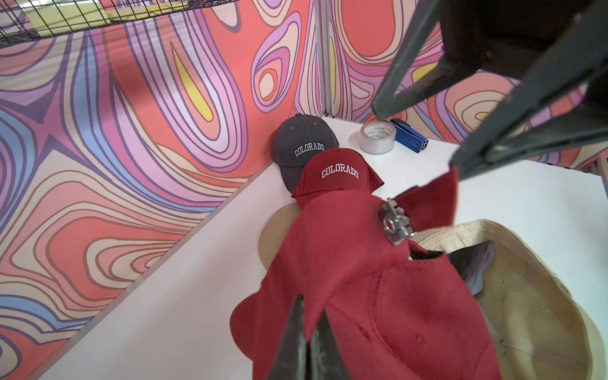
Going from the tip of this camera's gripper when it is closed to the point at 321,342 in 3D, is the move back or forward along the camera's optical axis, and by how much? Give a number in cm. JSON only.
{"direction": "back", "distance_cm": 2.8}

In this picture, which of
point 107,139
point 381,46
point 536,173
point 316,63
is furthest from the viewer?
point 316,63

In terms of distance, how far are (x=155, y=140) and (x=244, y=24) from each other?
31.8cm

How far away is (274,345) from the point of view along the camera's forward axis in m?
0.10

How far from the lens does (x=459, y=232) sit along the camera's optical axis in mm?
300

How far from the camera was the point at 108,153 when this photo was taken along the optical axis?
364 mm

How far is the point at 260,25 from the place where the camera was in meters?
0.53

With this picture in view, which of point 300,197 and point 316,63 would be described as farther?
point 316,63

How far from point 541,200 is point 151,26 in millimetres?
804

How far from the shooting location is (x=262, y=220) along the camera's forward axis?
1.624 ft

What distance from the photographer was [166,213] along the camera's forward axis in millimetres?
470

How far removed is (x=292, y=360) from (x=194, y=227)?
1.786ft

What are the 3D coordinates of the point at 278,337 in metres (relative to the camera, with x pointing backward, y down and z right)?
(-0.099, 0.066, -0.012)

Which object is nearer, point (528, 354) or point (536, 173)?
point (528, 354)

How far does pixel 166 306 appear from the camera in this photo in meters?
0.39

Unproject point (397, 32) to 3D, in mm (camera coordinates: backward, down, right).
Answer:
(-583, -398, 253)

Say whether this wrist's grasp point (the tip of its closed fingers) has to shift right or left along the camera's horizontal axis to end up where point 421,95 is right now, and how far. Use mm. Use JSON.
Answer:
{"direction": "right", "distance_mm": 77}

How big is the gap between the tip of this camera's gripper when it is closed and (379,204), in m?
0.06

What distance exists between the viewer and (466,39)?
0.13 metres

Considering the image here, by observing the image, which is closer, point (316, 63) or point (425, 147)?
point (425, 147)

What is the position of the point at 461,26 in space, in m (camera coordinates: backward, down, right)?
(-0.124, -0.088, 0.092)

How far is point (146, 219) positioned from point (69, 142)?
0.17 meters

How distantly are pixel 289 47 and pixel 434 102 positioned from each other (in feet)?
1.49

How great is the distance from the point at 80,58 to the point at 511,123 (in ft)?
1.62

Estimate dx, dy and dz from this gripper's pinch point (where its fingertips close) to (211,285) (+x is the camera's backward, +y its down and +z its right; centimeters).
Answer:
(-30.8, 12.5, -17.9)

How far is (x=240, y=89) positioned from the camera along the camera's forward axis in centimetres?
53.3

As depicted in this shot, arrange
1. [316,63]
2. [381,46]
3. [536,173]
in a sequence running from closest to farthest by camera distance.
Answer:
[536,173]
[381,46]
[316,63]
